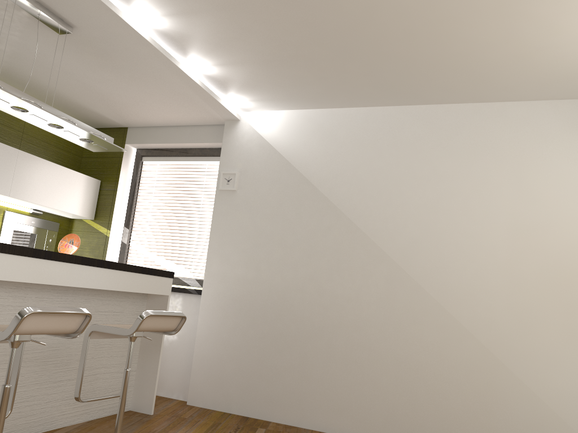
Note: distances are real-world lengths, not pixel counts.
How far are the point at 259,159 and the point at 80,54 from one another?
173cm

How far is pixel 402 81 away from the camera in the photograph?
12.7 feet

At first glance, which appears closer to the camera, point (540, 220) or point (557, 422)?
point (557, 422)

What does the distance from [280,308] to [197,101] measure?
1.98m

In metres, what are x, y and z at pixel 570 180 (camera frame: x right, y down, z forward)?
(2.11, -0.27, 3.74)

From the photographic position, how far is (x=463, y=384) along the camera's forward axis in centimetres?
372

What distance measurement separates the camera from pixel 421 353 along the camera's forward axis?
3858 mm

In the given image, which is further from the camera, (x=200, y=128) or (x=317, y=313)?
(x=200, y=128)

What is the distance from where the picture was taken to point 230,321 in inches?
176

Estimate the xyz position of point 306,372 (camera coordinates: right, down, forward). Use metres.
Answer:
(0.15, 1.29, 4.14)

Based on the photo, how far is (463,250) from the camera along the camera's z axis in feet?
12.8

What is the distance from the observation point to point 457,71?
3619mm

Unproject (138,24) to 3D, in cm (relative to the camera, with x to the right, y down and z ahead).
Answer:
(-104, -132, 345)

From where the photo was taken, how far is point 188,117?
4.92 meters

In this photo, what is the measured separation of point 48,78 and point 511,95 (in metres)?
3.85

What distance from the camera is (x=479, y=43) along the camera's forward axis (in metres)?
3.22

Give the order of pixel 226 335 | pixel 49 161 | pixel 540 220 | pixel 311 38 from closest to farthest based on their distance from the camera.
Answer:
pixel 311 38, pixel 540 220, pixel 226 335, pixel 49 161

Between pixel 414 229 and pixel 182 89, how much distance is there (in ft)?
7.44

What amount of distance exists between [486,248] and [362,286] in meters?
1.01

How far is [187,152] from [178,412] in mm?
2590

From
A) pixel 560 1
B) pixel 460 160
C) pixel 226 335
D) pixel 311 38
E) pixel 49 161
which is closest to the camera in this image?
pixel 560 1

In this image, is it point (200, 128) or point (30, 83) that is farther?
point (200, 128)

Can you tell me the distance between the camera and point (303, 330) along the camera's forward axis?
4214 millimetres
